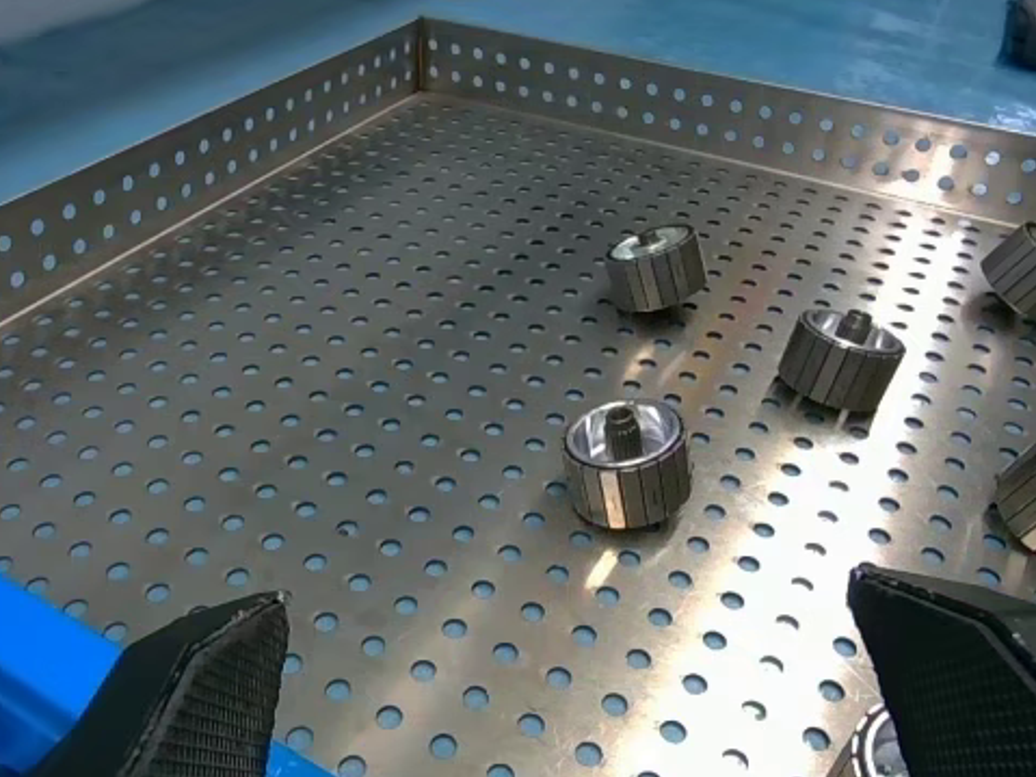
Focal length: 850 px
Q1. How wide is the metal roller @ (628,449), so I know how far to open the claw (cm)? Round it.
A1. 3 cm, roughly.

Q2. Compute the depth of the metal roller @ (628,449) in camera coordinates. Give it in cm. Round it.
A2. Around 24 cm.

